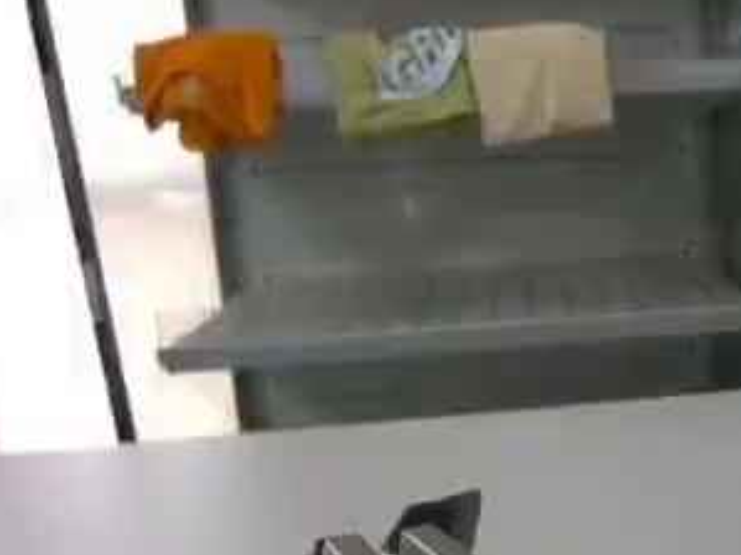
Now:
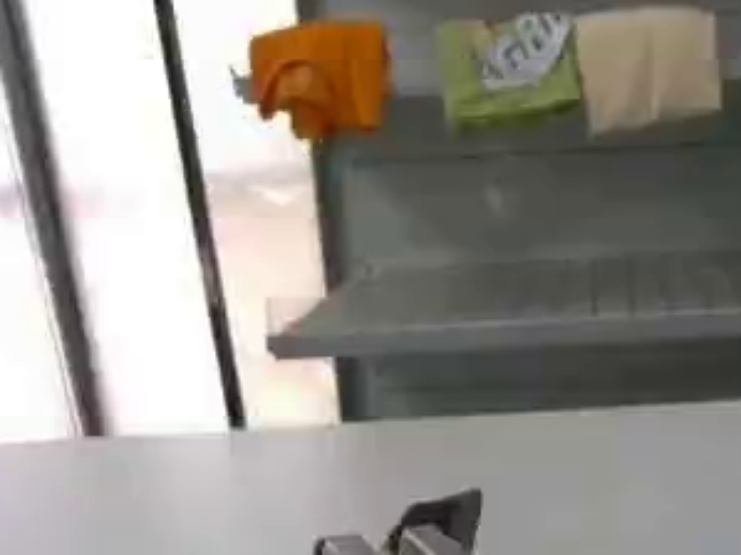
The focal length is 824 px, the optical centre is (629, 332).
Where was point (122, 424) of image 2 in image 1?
[1, 442]
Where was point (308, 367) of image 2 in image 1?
[203, 380]
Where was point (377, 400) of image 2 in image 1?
[278, 410]
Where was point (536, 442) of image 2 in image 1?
[427, 445]
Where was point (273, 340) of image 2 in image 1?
[165, 353]
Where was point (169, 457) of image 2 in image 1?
[55, 472]
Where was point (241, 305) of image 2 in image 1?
[129, 319]
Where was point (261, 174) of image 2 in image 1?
[150, 183]
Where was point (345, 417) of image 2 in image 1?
[245, 428]
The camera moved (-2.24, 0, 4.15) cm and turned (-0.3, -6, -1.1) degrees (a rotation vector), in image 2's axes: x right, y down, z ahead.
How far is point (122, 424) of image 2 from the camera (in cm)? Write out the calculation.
Match in image 1: (1, 442)
Lens distortion: too large to triangulate
Estimated depth ≈ 188.8 cm
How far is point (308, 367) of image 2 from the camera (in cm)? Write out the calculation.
Match in image 1: (203, 380)
Lens distortion: small
With the camera's turn undone = (203, 380) rotated by (0.3, 6, 1.1) degrees = (306, 367)
Parallax in x = 306 − 308 = -2 px, too small to triangulate
Estimated depth ≈ 182.0 cm
